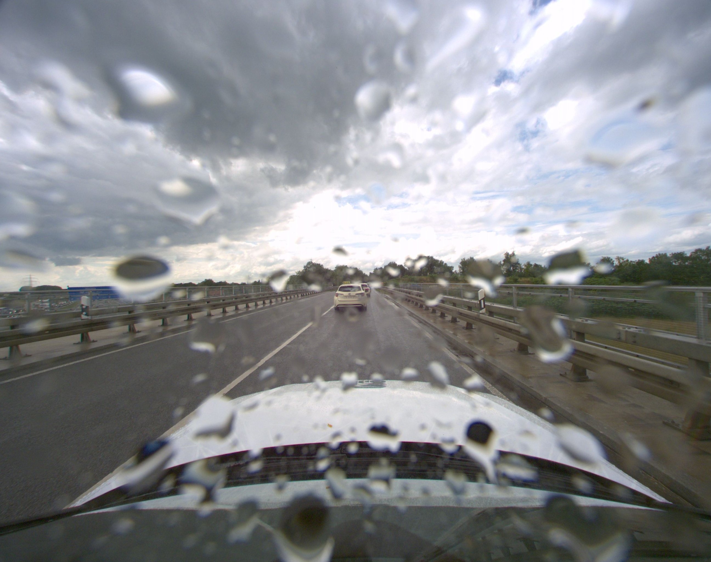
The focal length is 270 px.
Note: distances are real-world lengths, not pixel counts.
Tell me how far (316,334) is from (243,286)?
17252 millimetres

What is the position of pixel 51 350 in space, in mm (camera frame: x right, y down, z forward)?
(-6925, 1582, 5972)

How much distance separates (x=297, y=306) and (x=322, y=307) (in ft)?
5.32

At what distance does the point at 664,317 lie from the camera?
7038cm

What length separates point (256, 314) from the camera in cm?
1312

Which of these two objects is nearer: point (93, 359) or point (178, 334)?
point (93, 359)

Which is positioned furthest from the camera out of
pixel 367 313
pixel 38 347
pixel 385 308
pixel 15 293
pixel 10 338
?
pixel 385 308

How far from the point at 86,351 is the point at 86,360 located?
0.84 meters

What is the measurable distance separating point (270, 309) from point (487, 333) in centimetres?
1242

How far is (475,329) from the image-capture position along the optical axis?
24.2 feet

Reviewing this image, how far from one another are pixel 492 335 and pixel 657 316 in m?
100

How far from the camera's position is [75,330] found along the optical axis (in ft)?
20.7

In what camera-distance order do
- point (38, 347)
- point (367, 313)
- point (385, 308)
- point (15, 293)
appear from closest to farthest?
point (38, 347) < point (15, 293) < point (367, 313) < point (385, 308)

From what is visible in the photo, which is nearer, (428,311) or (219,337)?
(219,337)

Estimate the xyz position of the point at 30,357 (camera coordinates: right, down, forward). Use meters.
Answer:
(-6.78, 1.58, 5.46)

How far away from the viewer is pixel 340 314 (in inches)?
524

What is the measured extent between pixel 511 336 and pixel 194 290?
671 inches

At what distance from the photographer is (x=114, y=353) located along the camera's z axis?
5.98 metres

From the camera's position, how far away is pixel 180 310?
9.89 meters

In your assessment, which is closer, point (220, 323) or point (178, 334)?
point (178, 334)

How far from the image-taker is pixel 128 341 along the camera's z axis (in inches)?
278

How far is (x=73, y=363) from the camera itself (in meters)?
5.23

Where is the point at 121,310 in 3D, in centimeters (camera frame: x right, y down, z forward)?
(-694, 89, 772)
